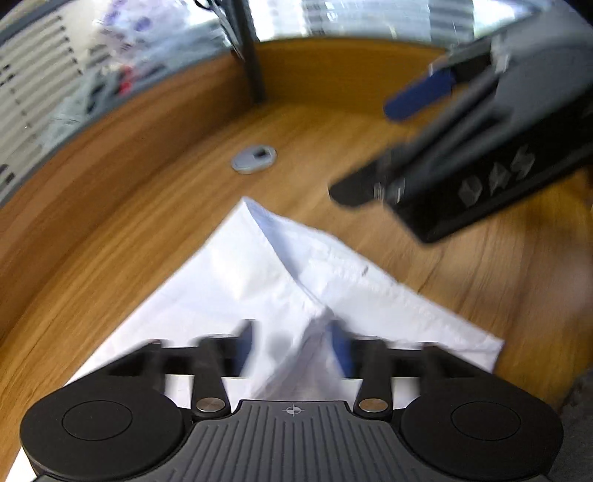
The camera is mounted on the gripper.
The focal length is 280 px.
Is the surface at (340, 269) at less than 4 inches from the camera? no
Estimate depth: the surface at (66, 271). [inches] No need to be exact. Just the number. 11
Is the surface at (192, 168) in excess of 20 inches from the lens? no
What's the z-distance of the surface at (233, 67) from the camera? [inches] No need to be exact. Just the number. 15
